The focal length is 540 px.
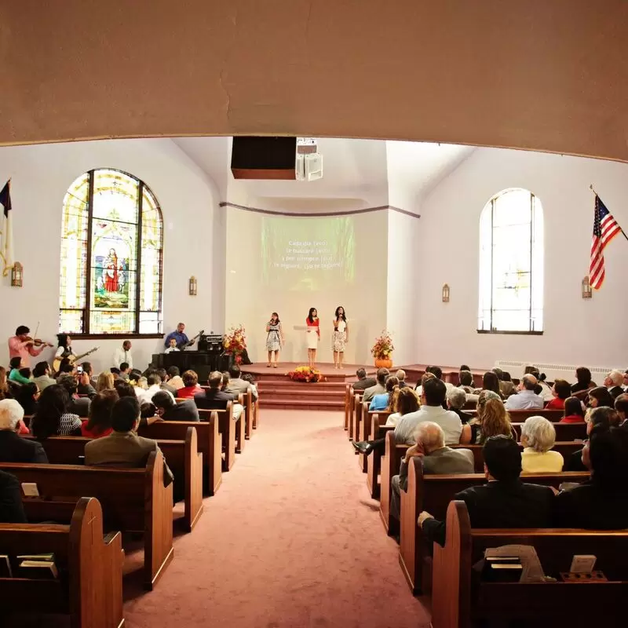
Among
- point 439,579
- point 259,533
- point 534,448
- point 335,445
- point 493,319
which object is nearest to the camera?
point 439,579

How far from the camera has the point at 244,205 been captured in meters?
13.3

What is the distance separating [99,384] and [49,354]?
17.3 feet

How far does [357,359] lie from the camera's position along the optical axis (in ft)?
44.1

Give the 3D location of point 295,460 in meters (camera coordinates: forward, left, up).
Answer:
(6.02, 0.20, -1.62)

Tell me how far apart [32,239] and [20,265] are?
57 cm

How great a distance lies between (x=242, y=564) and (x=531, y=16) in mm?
3246

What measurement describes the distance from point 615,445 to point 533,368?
208 inches

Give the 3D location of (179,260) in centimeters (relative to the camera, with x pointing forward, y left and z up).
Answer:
(1210, 299, 120)

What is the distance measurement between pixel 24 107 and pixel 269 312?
1145 centimetres

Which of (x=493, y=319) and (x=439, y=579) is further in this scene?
(x=493, y=319)

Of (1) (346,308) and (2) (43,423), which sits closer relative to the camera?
(2) (43,423)

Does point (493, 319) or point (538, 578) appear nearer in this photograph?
point (538, 578)

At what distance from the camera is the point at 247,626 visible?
2.65m

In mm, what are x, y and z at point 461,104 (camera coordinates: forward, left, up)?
(2424, -655, 931)

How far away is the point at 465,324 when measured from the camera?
1242cm

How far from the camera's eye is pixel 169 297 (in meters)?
11.9

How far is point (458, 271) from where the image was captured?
12602mm

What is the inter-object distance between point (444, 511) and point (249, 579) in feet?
3.92

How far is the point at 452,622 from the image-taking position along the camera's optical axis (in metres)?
2.22

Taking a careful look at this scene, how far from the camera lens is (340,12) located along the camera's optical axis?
2.10 m

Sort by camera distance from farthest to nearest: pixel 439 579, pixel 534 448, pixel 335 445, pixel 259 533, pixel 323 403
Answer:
pixel 323 403 > pixel 335 445 > pixel 259 533 > pixel 534 448 > pixel 439 579

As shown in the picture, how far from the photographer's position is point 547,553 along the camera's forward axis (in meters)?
2.10
